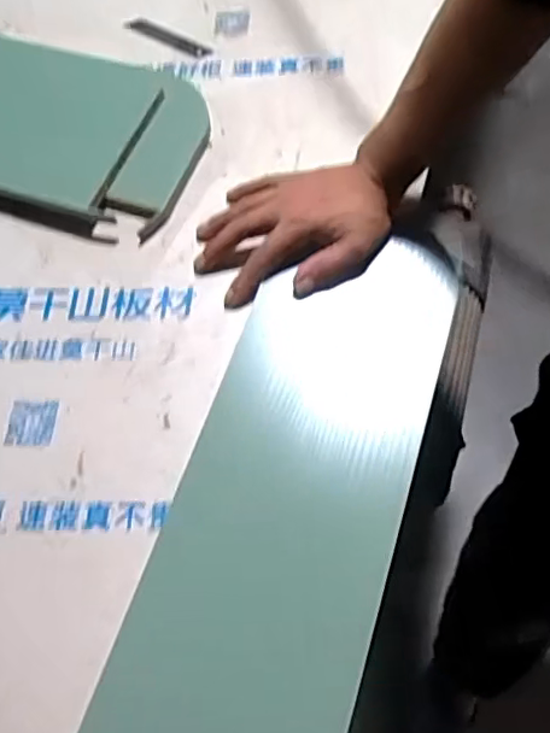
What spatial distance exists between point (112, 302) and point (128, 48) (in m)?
0.30

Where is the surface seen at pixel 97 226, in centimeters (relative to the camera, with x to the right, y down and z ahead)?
(-14.9, -12.0, 57.2)

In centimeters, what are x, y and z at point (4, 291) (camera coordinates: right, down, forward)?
(-21.8, -6.2, 55.5)

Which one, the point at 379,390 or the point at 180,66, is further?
the point at 379,390

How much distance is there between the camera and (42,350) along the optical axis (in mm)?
533

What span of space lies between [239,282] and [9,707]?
31.2 cm

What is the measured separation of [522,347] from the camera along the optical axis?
59.59 inches

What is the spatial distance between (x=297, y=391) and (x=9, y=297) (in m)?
0.46

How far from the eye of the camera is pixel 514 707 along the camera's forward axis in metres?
1.12

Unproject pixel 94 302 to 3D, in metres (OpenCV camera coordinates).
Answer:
(-0.143, -0.053, 0.546)

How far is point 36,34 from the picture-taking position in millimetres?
699

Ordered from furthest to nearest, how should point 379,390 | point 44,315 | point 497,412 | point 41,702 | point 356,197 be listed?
point 497,412, point 379,390, point 44,315, point 356,197, point 41,702

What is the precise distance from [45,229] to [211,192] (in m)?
0.14

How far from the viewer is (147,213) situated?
0.57 m

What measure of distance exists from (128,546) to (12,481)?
0.10 metres

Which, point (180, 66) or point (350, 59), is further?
point (350, 59)

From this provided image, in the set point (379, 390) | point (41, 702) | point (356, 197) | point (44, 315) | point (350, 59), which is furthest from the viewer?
point (379, 390)

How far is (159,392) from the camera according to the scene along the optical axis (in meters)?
0.51

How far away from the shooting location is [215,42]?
657mm

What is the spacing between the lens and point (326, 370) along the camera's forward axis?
0.94 m

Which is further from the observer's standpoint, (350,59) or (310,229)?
(350,59)

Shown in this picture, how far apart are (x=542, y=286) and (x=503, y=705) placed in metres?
0.86

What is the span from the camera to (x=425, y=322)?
0.93 metres
